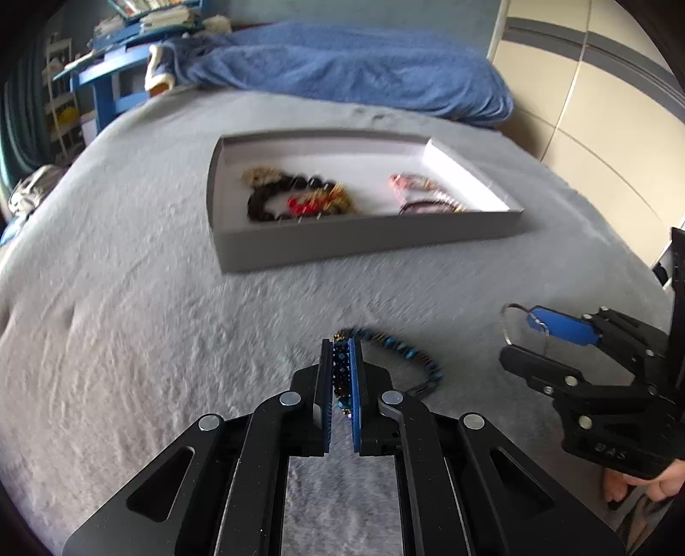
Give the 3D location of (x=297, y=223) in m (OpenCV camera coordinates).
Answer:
(-0.025, -0.033, 0.145)

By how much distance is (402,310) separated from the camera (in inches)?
6.39

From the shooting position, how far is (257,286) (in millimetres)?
157

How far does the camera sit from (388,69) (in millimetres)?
711

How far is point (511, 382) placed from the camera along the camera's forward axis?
0.135 metres

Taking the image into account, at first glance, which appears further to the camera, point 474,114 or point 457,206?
point 474,114

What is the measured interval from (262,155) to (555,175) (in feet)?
2.954

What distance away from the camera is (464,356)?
0.145 meters

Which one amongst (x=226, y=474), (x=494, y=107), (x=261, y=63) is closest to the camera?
(x=226, y=474)

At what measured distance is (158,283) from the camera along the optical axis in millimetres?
145

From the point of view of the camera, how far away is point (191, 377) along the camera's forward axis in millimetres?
112

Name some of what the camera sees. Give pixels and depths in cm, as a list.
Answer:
- grey tray (368, 244): 18.2 cm
- blue blanket (343, 69): 66.9 cm

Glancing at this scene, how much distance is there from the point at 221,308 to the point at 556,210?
0.571 m

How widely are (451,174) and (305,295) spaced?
0.278 m

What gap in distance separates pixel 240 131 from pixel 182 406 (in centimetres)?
40.5

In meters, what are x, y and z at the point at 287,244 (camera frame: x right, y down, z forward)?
(-0.033, -0.023, 0.155)

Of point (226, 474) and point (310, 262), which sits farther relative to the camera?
point (310, 262)

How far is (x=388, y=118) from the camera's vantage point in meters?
0.545
